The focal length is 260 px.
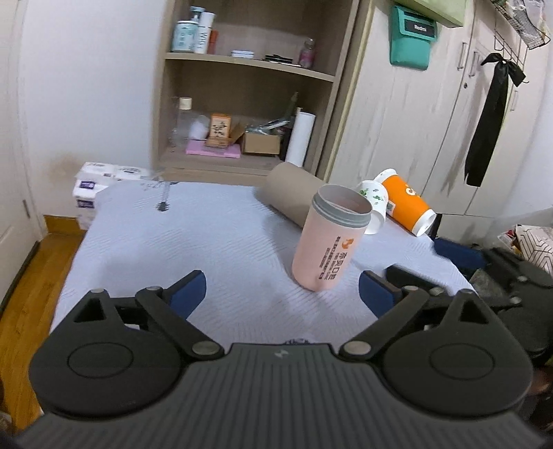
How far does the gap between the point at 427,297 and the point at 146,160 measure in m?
1.16

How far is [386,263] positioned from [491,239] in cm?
129.2

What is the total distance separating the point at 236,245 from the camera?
1.088ft

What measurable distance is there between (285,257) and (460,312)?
0.27 m

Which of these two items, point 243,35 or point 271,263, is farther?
point 243,35

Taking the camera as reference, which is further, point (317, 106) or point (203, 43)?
point (317, 106)

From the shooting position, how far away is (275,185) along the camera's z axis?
15.32 inches

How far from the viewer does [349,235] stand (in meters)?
0.24

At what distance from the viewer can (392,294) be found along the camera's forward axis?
10.5cm

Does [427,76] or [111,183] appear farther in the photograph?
[111,183]

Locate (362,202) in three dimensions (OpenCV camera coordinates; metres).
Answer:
(0.085, -0.011, 0.255)

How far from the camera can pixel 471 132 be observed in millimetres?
721

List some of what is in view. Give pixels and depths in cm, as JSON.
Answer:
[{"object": "pink cup", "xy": [328, 238], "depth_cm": 24.3}]

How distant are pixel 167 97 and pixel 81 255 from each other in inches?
22.64

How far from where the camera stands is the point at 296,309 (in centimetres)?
26.4

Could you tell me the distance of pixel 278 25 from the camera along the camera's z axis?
0.74m

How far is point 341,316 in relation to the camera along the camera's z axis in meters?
0.27

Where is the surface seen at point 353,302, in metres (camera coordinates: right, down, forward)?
(0.089, 0.106, 0.288)
